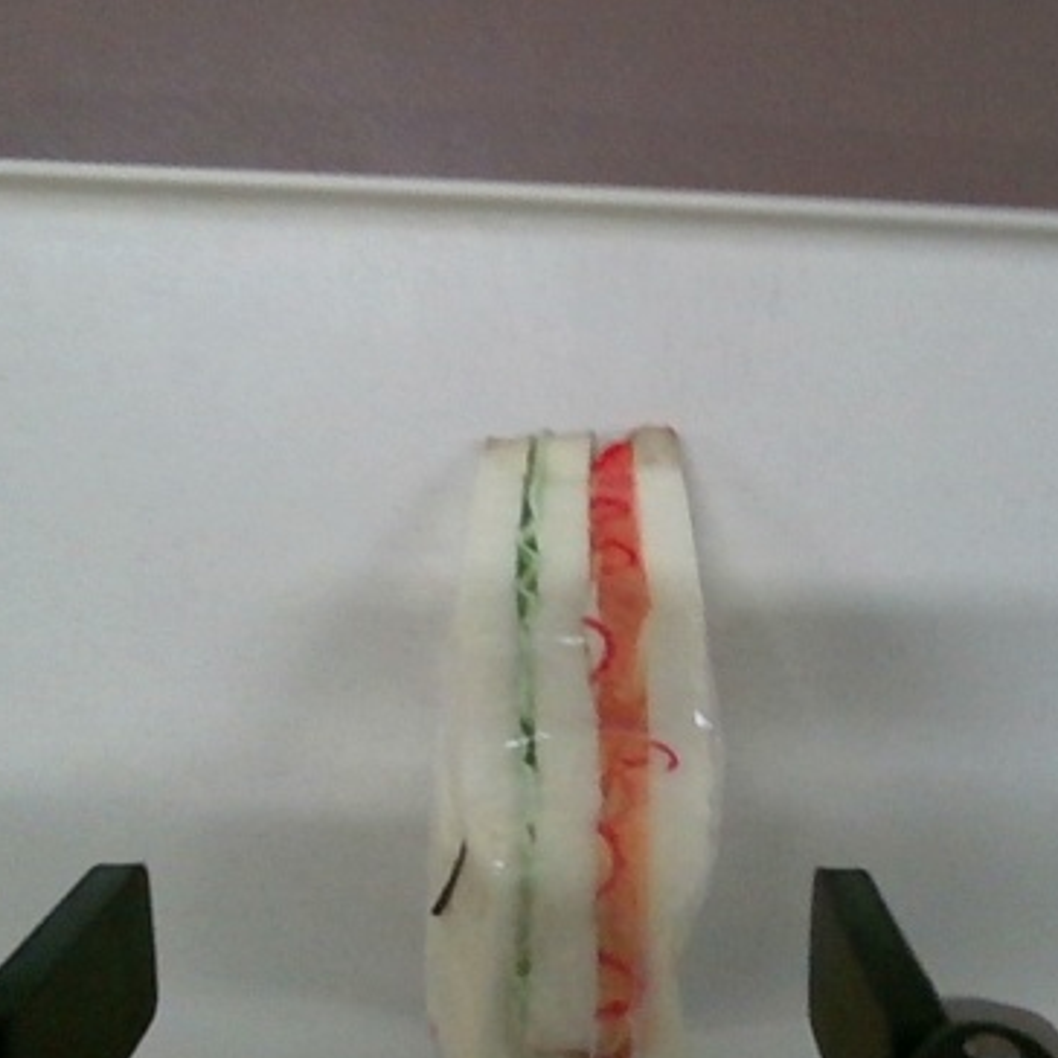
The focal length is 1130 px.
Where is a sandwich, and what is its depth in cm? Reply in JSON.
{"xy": [576, 803], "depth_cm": 20.2}
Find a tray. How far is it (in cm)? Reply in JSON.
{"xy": [74, 451], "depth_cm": 27.0}
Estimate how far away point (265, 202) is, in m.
0.266
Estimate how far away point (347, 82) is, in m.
0.265
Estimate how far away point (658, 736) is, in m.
0.212
